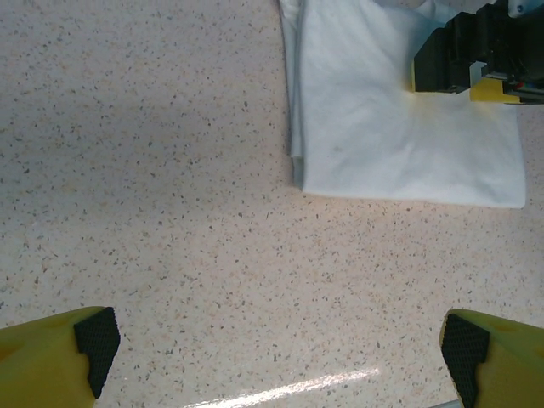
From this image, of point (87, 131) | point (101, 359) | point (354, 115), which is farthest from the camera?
point (354, 115)

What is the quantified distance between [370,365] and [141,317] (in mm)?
203

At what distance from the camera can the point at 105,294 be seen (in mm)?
248

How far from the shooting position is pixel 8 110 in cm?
25.1

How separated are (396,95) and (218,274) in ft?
0.84

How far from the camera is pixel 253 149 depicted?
0.997 ft

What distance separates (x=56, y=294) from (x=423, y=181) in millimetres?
349

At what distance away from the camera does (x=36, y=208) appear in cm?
24.5

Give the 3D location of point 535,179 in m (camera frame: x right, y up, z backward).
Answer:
(0.326, 0.029, -0.405)

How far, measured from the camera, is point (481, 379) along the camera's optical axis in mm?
76

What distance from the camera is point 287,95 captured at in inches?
12.79

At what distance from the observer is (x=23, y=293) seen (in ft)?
0.76

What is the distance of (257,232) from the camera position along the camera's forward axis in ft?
0.95

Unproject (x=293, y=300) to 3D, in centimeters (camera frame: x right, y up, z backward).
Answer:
(1.9, -8.5, -28.9)

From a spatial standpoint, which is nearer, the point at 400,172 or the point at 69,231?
the point at 69,231

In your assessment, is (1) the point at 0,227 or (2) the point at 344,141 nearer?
(1) the point at 0,227

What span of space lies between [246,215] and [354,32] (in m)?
0.22

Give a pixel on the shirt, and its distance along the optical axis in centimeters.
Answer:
(400, 144), 34.3 centimeters
